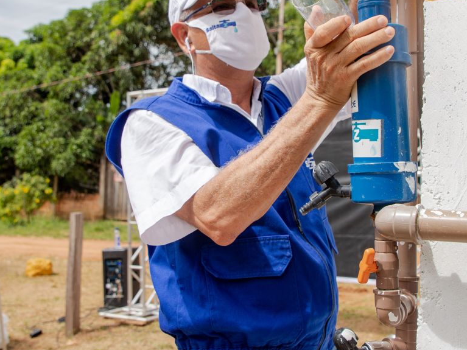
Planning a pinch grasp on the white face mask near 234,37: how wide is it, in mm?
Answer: Around 180 millimeters, I'd say.
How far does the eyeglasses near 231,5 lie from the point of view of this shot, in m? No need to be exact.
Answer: About 1.53 meters.
